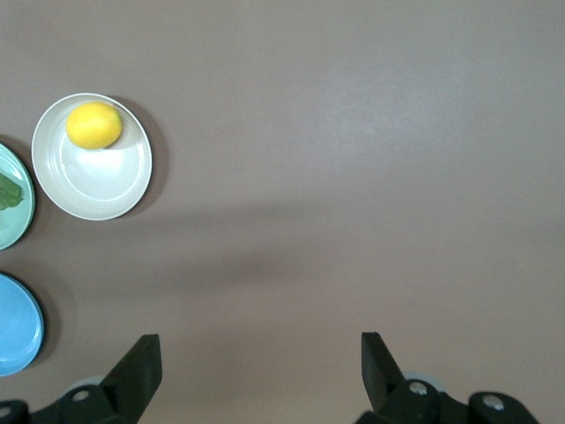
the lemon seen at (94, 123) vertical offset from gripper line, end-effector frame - 5.9 inches up.
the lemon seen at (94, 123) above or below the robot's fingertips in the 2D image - Above.
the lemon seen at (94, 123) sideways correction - 10.0 inches to the left.
